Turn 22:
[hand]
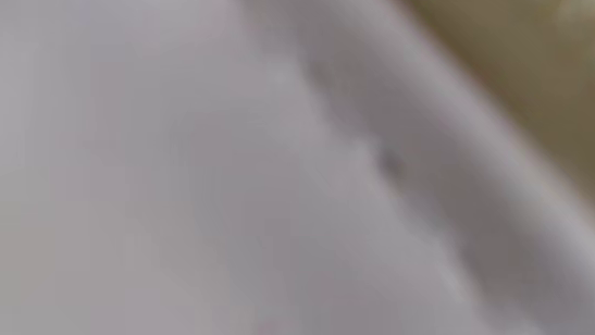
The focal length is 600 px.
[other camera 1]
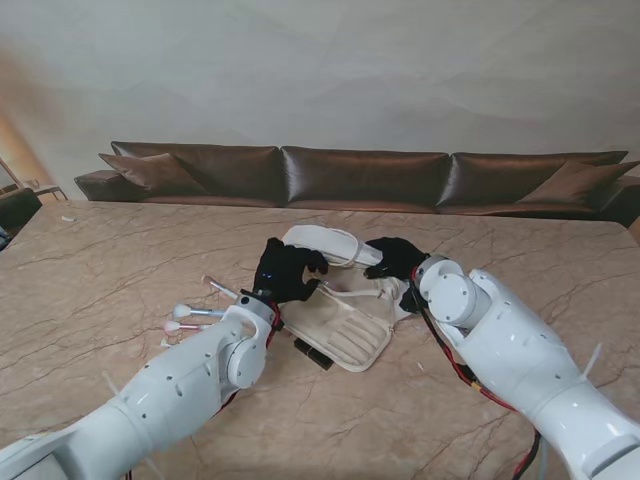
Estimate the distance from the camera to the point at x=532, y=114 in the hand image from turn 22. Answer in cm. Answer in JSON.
{"estimate_cm": 7}

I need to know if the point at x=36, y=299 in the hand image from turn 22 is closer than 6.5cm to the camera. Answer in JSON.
{"estimate": true}

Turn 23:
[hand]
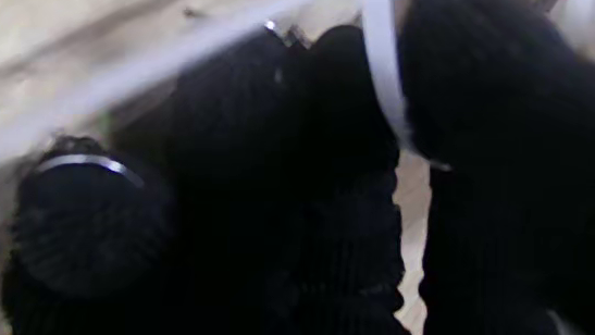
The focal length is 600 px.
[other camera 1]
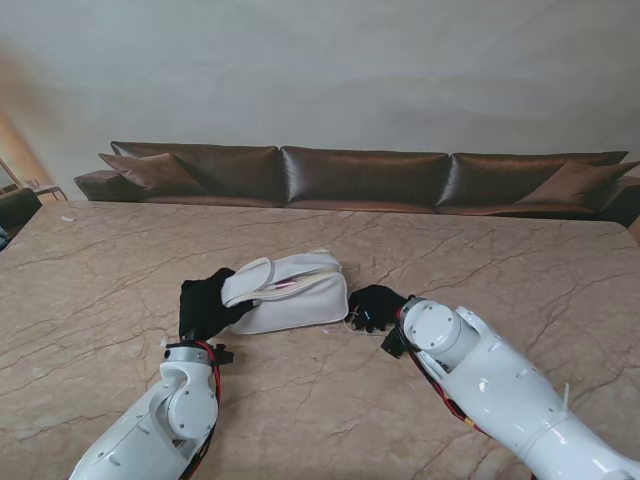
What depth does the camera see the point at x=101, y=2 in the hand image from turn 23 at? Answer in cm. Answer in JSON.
{"estimate_cm": 8}

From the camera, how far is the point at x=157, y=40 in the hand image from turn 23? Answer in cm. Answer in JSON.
{"estimate_cm": 9}

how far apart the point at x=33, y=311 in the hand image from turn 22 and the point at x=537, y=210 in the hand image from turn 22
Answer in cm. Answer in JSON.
{"estimate_cm": 5}

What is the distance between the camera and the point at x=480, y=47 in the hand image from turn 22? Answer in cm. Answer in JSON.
{"estimate_cm": 6}

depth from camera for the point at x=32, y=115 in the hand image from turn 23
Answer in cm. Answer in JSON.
{"estimate_cm": 8}

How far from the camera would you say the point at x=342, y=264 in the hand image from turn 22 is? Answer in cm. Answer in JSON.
{"estimate_cm": 6}

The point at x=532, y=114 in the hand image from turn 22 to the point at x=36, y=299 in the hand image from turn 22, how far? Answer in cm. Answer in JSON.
{"estimate_cm": 5}

